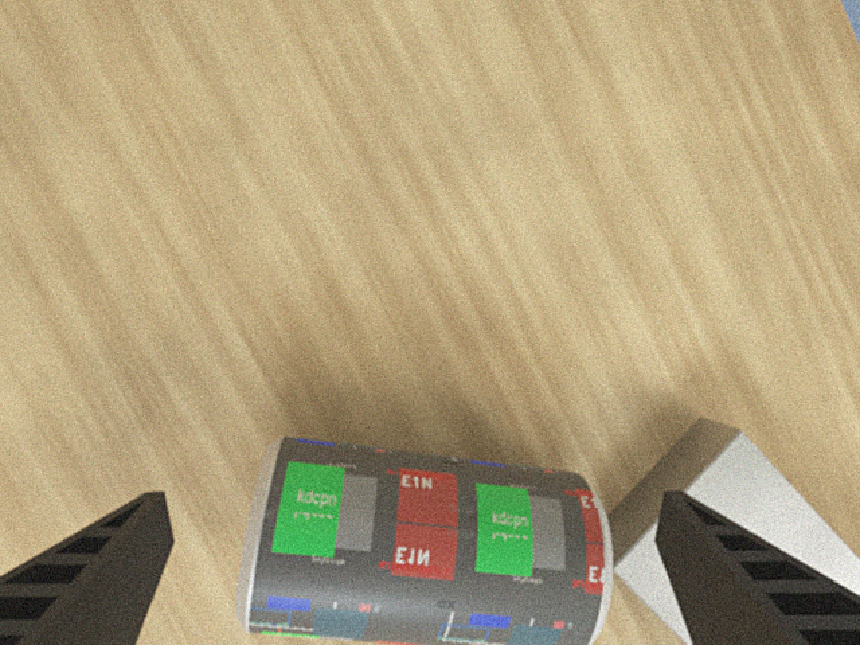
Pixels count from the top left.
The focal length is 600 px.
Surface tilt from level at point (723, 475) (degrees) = 0°
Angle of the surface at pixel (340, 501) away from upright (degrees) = 51°
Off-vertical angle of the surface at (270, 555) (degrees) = 83°
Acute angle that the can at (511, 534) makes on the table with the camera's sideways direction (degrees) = 9°
